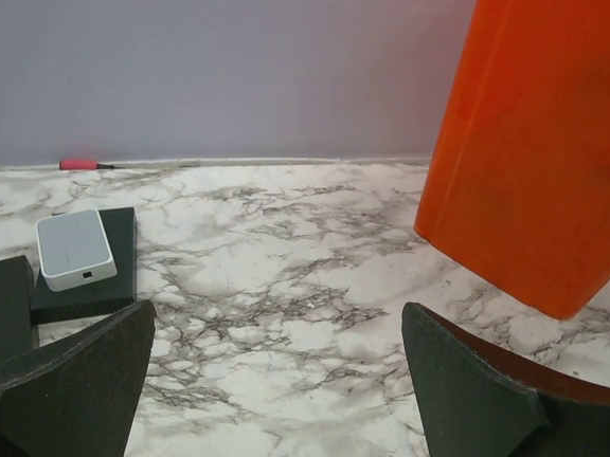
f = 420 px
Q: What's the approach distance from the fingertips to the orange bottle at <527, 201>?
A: About 25.4 centimeters.
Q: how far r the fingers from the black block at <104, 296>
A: About 35.2 centimeters.
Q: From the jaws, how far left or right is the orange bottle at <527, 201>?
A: 25.9 centimeters to the right.
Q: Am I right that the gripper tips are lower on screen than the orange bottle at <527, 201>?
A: Yes.
